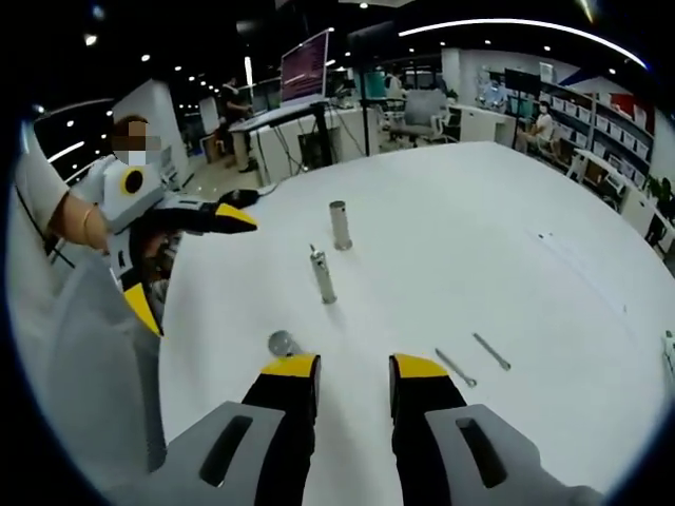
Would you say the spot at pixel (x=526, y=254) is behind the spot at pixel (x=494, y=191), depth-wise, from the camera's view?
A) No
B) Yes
A)
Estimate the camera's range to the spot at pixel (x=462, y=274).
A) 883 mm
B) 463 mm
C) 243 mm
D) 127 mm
C)
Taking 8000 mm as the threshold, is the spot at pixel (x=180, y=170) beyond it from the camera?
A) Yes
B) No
B)
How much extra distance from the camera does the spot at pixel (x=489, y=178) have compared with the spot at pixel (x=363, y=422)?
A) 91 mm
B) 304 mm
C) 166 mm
B)
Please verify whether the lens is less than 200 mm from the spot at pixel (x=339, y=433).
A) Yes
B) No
A)
